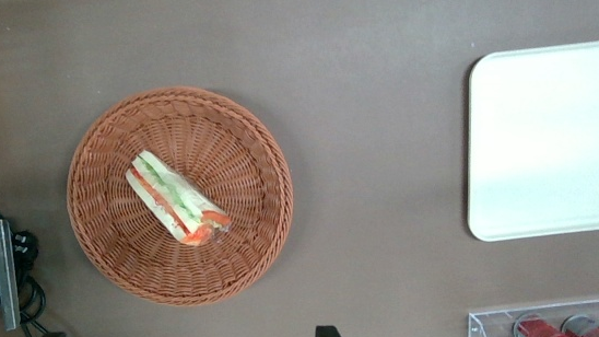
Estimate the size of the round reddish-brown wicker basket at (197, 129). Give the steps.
Real size ≈ 29.2 cm
Opposite edges: (68, 195), (292, 195)
Size in the image = 292 − 68 = 224 px
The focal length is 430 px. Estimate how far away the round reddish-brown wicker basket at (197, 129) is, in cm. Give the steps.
Distance = focal length × real size ÷ size in the image = 430 × 29.2 ÷ 224 = 56.1 cm
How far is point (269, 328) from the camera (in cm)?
65.3
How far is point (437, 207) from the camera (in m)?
0.617
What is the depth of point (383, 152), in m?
0.599
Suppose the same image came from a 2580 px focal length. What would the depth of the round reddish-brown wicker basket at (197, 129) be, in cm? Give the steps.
Distance = focal length × real size ÷ size in the image = 2580 × 29.2 ÷ 224 = 336.3 cm
